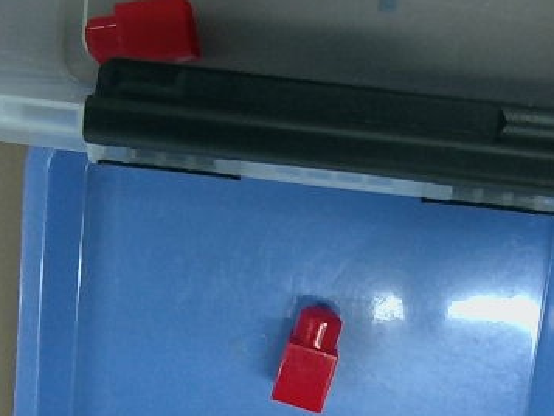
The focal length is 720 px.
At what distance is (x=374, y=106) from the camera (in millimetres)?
261

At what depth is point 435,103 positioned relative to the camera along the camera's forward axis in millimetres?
262

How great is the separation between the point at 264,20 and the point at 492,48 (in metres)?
0.132

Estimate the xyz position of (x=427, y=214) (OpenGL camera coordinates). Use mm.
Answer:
(90, -4, -427)

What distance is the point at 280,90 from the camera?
264 mm

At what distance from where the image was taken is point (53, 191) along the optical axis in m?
0.422

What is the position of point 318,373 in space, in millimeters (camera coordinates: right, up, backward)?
(24, -95, -408)

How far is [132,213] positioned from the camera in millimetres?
441

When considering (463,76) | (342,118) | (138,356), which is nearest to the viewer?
(342,118)

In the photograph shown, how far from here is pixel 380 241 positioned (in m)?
0.431

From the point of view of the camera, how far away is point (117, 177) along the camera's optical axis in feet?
1.445

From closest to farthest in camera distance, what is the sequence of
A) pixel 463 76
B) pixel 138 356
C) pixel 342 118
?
pixel 342 118 < pixel 463 76 < pixel 138 356

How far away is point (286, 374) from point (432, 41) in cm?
21.0

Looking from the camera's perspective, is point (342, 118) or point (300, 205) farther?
point (300, 205)

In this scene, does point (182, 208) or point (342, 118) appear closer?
point (342, 118)

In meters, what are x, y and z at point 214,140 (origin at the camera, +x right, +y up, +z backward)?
(-0.022, 0.024, -0.260)

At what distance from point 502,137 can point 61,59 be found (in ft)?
0.918

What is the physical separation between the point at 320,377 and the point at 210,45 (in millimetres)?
202

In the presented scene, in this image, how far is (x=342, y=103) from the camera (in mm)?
261

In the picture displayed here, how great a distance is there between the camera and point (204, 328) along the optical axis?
44.4cm

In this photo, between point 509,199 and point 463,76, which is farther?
point 463,76

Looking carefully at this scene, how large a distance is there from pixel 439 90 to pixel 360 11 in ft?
0.210

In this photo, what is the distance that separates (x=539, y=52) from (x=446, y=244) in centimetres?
12.3
